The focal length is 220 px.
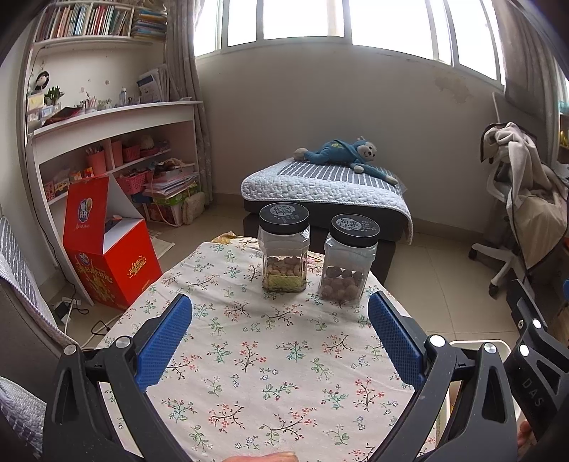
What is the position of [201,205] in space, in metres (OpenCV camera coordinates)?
(-0.513, -0.195, 1.353)

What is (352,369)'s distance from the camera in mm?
294

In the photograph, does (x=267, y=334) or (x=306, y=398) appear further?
(x=267, y=334)

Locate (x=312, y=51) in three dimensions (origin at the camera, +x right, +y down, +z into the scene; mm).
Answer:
(176, -1003, 873)

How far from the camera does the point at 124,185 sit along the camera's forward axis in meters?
1.073

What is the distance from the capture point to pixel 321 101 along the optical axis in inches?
39.91

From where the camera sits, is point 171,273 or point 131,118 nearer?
point 171,273

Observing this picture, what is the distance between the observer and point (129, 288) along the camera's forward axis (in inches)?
25.65

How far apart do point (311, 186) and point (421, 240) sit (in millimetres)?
873

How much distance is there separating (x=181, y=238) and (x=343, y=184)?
0.912 metres

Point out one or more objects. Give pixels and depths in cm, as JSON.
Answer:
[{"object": "floral tablecloth", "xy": [270, 363], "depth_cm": 31.3}, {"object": "red box", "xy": [107, 249], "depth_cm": 54.9}]

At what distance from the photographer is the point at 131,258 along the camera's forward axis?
26.12 inches

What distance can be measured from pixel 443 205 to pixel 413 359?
139.2 cm

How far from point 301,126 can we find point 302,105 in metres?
0.127

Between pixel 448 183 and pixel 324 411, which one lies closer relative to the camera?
pixel 324 411

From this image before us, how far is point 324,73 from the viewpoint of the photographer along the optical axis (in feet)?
3.026

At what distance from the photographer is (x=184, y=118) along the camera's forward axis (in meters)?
1.069

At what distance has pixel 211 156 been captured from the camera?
1.366 m
